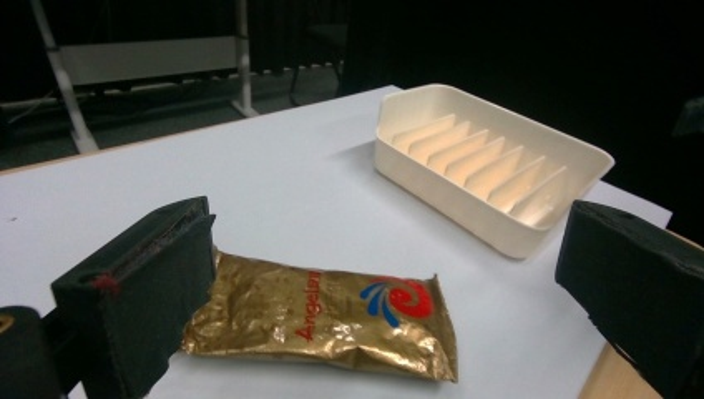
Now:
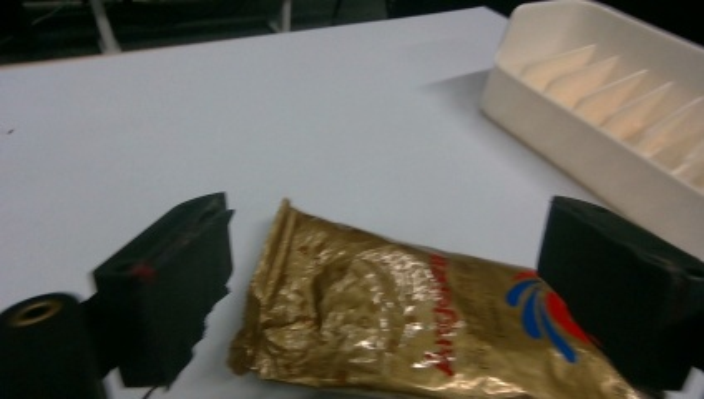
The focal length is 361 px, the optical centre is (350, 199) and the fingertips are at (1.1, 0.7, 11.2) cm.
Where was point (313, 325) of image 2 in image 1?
[227, 321]
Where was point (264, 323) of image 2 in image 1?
[195, 324]
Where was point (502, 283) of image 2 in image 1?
[359, 285]
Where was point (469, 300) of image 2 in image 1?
[332, 297]
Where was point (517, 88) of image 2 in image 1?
[391, 152]
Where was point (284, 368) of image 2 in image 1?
[204, 347]
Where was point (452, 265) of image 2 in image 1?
[325, 277]
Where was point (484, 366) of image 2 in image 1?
[333, 334]
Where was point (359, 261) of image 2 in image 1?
[259, 280]
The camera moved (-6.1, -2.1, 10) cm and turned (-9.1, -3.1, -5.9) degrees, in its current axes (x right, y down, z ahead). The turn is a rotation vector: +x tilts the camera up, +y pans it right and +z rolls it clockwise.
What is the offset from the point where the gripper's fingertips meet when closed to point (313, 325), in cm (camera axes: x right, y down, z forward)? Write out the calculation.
In image 1: (227, 321)
Lens distortion: small
With the camera's turn undone = (227, 321) rotated by (9.1, 3.1, 5.9) degrees = (244, 247)
Shift in y = 247 - 325 = -78 px
Pixels from centre = 247 - 199 = 48 px
Depth = (focal length * move down - pixels from centre * move ahead) / shift = (361 * (-2.1) - 48 * 10) / (-78) = (-758.1 - 480) / (-78) = -1238.1 / (-78) = 15.9 cm
Right of the camera = (x - centre x) * depth / focal length = (313 - 350) * 15.9 / 361 = -1.6 cm
Down from the camera = (y - centre y) * depth / focal length = (325 - 199) * 15.9 / 361 = 5.5 cm
Offset = (right, down, depth) - fingertips = (-1.6, 5.5, 15.9) - (1.1, 0.7, 11.2) = (-2.7, 4.8, 4.7) cm
Between the fingers? no
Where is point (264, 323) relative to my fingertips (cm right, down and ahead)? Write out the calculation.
In image 1: (195, 324)
Lens distortion: small
With the camera's turn undone = (195, 324) rotated by (9.1, 3.1, 5.9) degrees = (214, 246)
Shift in y = 246 - 323 = -77 px
Pixels from centre = 246 - 199 = 47 px
Depth = (focal length * move down - pixels from centre * move ahead) / shift = (361 * (-2.1) - 47 * 10) / (-77) = (-758.1 - 470) / (-77) = -1228.1 / (-77) = 15.9 cm
Right of the camera = (x - centre x) * depth / focal length = (264 - 350) * 15.9 / 361 = -3.8 cm
Down from the camera = (y - centre y) * depth / focal length = (323 - 199) * 15.9 / 361 = 5.5 cm
Offset = (right, down, depth) - fingertips = (-3.8, 5.5, 15.9) - (1.1, 0.7, 11.2) = (-4.9, 4.8, 4.7) cm
Between the fingers? no
